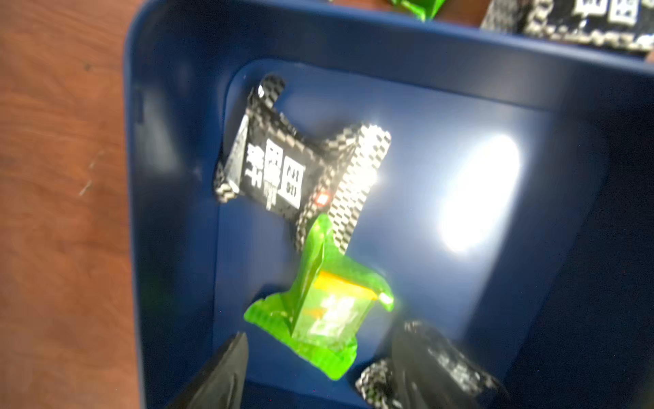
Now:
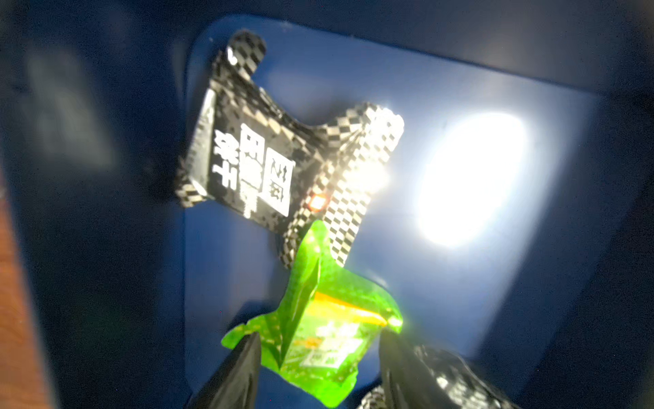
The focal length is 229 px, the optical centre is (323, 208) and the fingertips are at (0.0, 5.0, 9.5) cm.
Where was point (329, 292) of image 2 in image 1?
[331, 270]
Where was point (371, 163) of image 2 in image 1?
[366, 168]
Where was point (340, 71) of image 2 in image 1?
[343, 98]
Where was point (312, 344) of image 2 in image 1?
[317, 314]
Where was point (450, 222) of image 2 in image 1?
[434, 219]
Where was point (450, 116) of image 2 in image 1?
[432, 132]
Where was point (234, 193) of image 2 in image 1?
[259, 190]
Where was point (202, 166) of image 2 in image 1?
[237, 170]
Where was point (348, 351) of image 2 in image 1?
[347, 321]
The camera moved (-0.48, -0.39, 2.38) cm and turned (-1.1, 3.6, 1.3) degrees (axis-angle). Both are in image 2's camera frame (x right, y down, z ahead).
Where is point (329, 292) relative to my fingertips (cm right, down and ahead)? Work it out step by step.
In image 1: (331, 270)
Lens distortion: small
Without the rotation = (331, 270) rotated by (1.1, -3.6, -1.3) degrees = (318, 265)
Disparity in y = 265 - 292 = -27 px
Pixels from centre = 265 - 208 = 57 px
Depth = (focal length * move down - pixels from centre * move ahead) / disparity = (229 * (-0.39) - 57 * 2.38) / (-27) = (-89.31 - 135.66) / (-27) = -224.97 / (-27) = 8.3 cm
Right of the camera ≈ 0.2 cm
Down from the camera ≈ 2.9 cm
Offset = (right, down, depth) - fingertips = (0.2, 2.9, 8.3) - (0.0, 5.0, 9.5) = (0.2, -2.1, -1.2) cm
Would closing now pinch that exact spot? no
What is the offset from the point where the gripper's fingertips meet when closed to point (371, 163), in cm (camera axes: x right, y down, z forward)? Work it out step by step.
In image 1: (366, 168)
Lens distortion: small
Without the rotation = (366, 168) rotated by (1.1, -3.6, -1.3) degrees = (350, 163)
Disparity in x = 350 - 371 = -21 px
Pixels from centre = 350 - 323 = 27 px
Depth = (focal length * move right - pixels from centre * move ahead) / disparity = (229 * (-0.48) - 27 * 2.38) / (-21) = (-109.92 - 64.26) / (-21) = -174.18 / (-21) = 8.3 cm
Right of the camera = (x - centre x) * depth / focal length = (371 - 323) * 8.3 / 229 = 1.7 cm
Down from the camera = (y - centre y) * depth / focal length = (163 - 208) * 8.3 / 229 = -1.6 cm
Offset = (right, down, depth) - fingertips = (1.7, -1.6, 8.3) - (0.0, 5.0, 9.5) = (1.7, -6.6, -1.2) cm
Would closing now pinch that exact spot? no
